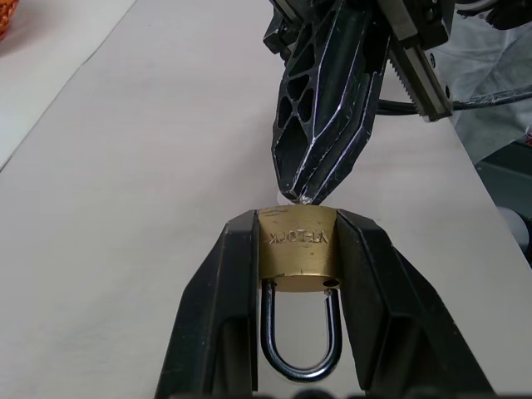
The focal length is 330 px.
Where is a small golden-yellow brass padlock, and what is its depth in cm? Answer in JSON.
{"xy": [298, 249], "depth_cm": 8.6}
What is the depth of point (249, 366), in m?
0.065
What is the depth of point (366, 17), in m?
0.102
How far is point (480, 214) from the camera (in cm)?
22.9
